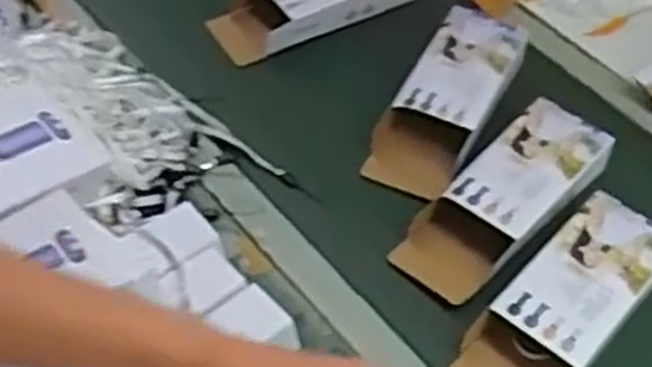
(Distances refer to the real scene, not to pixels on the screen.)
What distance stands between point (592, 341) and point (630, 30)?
47.6 cm

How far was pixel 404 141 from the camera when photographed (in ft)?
2.984

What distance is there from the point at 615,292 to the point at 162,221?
0.410 meters

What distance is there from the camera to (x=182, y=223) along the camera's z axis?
2.496 ft

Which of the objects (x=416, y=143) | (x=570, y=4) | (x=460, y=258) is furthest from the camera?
(x=570, y=4)

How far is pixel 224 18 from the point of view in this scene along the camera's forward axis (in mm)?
1052

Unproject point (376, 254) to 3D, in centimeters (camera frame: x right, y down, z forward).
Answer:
(5.0, 7.1, 85.4)

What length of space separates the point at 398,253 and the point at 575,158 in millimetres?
207

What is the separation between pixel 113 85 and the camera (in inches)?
36.83

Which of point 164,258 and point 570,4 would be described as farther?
point 570,4

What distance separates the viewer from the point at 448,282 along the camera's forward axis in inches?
31.94

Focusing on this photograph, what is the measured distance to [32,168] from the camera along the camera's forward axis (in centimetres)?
67.7

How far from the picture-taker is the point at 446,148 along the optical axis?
893mm

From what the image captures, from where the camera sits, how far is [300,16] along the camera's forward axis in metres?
1.006

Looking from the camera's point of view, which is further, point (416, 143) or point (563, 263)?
point (416, 143)

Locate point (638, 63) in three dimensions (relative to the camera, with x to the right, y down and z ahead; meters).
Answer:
(0.370, -0.143, 0.985)

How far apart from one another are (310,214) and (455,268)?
16.9cm

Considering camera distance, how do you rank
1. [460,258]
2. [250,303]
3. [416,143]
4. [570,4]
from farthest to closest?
[570,4] → [416,143] → [460,258] → [250,303]

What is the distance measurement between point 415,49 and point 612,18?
0.285 meters

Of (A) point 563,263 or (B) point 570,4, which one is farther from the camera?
(B) point 570,4

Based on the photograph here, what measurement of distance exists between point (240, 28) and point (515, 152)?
1.208 ft

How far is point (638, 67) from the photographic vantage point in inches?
38.74

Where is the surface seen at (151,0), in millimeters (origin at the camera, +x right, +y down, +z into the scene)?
(-313, -332, 1611)
